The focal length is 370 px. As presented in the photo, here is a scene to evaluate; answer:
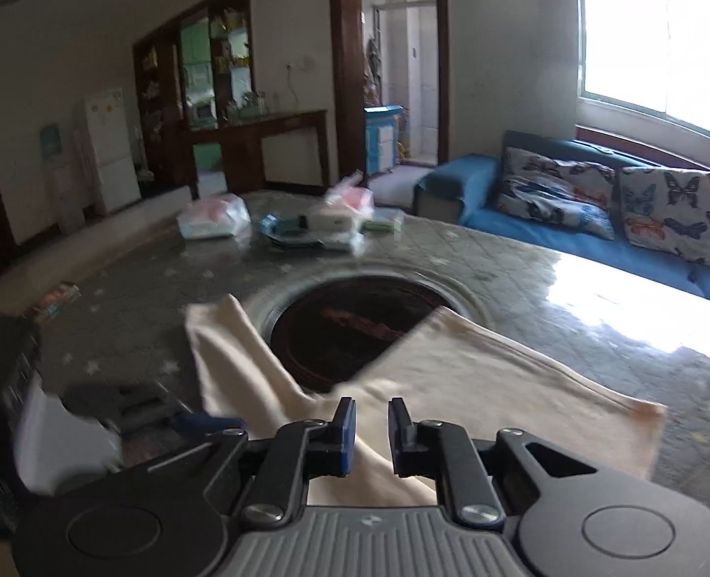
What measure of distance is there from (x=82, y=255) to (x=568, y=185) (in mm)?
3686

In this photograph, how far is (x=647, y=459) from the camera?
21.3 cm

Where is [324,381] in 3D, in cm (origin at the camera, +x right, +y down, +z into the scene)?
(-3.0, 9.1, 35.5)

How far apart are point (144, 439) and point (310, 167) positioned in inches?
110.23

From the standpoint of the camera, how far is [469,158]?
179.1cm

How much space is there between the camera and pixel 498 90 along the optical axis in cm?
181.3

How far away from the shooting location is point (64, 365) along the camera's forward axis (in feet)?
1.26

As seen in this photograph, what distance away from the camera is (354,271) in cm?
54.3

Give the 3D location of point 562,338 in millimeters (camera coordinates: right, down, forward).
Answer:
(244, 56, 381)

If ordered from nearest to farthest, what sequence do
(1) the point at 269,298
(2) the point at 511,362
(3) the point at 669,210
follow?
1. (2) the point at 511,362
2. (1) the point at 269,298
3. (3) the point at 669,210

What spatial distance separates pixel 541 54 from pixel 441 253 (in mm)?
1860

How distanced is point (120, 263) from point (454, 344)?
2.172 feet

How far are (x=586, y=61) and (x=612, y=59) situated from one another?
217 mm

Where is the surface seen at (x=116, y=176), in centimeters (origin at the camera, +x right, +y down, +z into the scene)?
(-268.3, -131.5, 336.3)

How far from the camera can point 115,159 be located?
3275mm

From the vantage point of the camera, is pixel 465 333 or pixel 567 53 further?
pixel 567 53

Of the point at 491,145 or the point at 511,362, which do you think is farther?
the point at 491,145

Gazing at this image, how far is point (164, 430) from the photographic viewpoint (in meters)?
0.21

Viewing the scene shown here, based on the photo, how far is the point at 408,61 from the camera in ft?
12.42

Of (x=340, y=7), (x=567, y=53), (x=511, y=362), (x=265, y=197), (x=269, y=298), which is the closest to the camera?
(x=511, y=362)

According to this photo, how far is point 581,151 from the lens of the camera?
1.59 meters

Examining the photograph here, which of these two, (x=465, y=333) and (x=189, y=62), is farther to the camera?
(x=189, y=62)

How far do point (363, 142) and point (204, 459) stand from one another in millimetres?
2895
